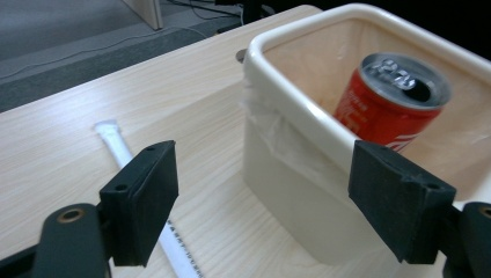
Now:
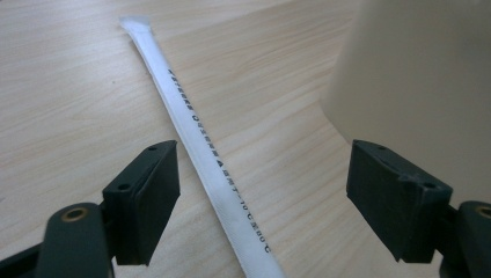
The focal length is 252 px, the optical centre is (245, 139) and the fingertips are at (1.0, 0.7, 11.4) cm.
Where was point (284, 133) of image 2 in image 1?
[216, 199]
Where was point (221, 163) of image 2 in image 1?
[173, 228]
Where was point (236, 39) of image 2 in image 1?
[181, 128]
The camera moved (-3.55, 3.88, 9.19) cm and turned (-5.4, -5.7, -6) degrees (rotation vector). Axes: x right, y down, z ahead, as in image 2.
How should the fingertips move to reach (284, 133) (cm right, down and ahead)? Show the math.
Match in image 1: (216, 199)
Lens distortion: small
Without the rotation = (216, 199) rotated by (5.4, 5.7, 6) degrees = (237, 172)
Disparity in x = 237 − 284 = -47 px
Pixels from centre = 237 − 245 = -8 px
Depth = (focal length × move right − pixels from centre × move ahead) / disparity = (252 × (-3.55) − (-8) × 9.19) / (-47) = (-894.6 − (-73.52)) / (-47) = -821.08 / (-47) = 17.5 cm
Right of the camera = (x − centre x) × depth / focal length = (284 − 245) × 17.5 / 252 = 2.7 cm
Down from the camera = (y − centre y) × depth / focal length = (133 − 139) × 17.5 / 252 = -0.4 cm
Offset = (right, down, depth) − fingertips = (2.7, -0.4, 17.5) − (1.0, 0.7, 11.4) = (1.7, -1.1, 6.1) cm
Would the fingertips close on that exact spot? no
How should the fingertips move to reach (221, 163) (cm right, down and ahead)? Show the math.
Match in image 1: (173, 228)
Lens distortion: small
Without the rotation = (173, 228) rotated by (5.4, 5.7, 6) degrees = (194, 194)
Disparity in y = 194 − 163 = 31 px
Pixels from centre = 194 − 139 = 55 px
Depth = (focal length × move down − pixels from centre × move ahead) / disparity = (252 × 3.88 − 55 × 9.19) / 31 = (977.76 − 505.45) / 31 = 472.31 / 31 = 15.2 cm
Right of the camera = (x − centre x) × depth / focal length = (221 − 245) × 15.2 / 252 = -1.4 cm
Down from the camera = (y − centre y) × depth / focal length = (163 − 139) × 15.2 / 252 = 1.4 cm
Offset = (right, down, depth) − fingertips = (-1.4, 1.4, 15.2) − (1.0, 0.7, 11.4) = (-2.4, 0.7, 3.8) cm
Would the fingertips close on that exact spot? no
